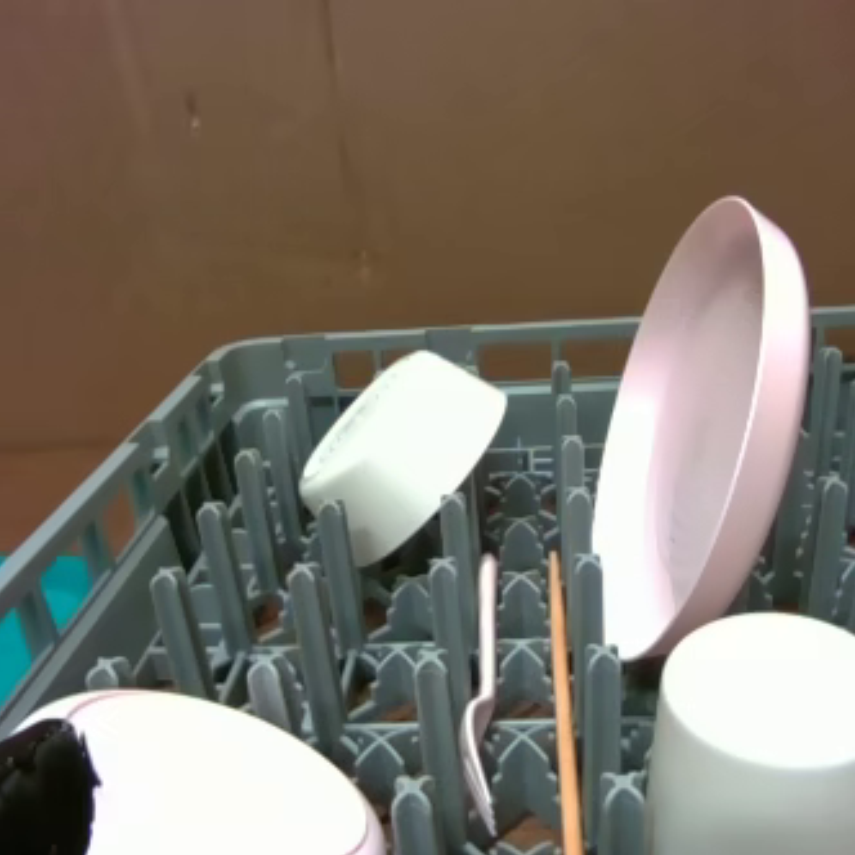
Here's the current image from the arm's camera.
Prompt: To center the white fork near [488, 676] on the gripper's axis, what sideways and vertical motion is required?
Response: right by 1 millimetre / down by 149 millimetres

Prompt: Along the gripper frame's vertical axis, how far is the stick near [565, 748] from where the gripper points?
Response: down by 153 millimetres

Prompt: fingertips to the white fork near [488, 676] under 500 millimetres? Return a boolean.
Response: true

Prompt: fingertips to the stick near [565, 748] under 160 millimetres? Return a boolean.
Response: false

